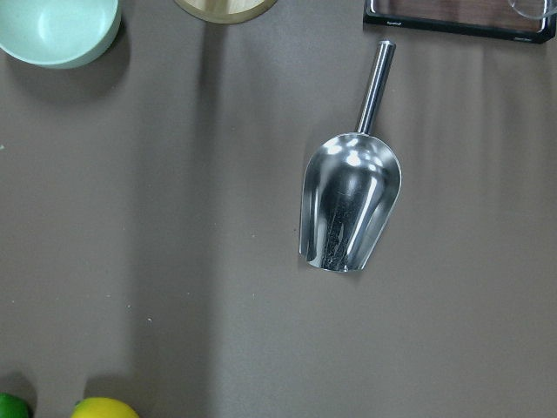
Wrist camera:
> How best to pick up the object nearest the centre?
Grip it by the handle.
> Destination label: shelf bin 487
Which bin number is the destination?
The destination is shelf bin 487.
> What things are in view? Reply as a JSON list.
["metal scoop", "mint green bowl", "round tan object", "black-edged tray or box", "clear rounded object", "yellow rounded object", "green rounded object"]
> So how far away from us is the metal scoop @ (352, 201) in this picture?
42.3 cm
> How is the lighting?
The lighting is fairly dim and uneven, with soft shadows across the surface.
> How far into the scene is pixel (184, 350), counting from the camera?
43.5 cm
